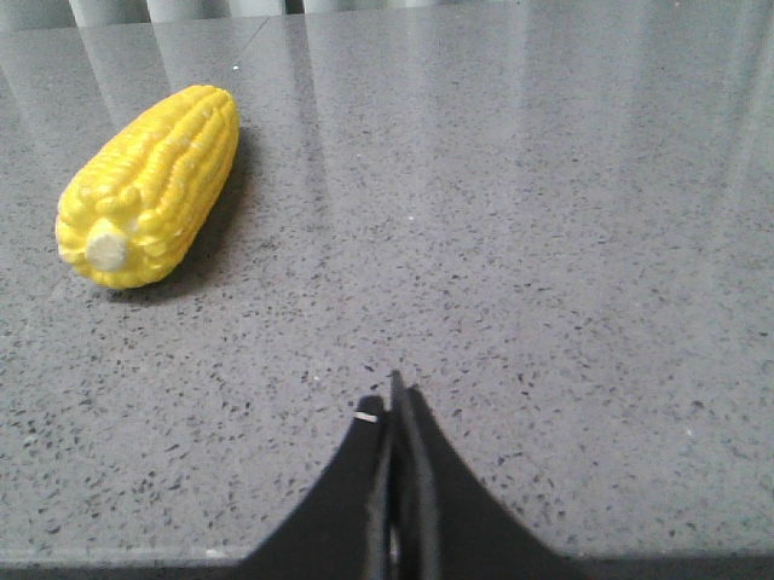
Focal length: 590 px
To line the gripper up with the corn at (136, 206) in its own frame, it must move 0.019 meters up.
Relative to my fingers, the corn at (136, 206) is on my left.
For the fingertips to be even with the corn at (136, 206), the arm must advance 0.111 meters.
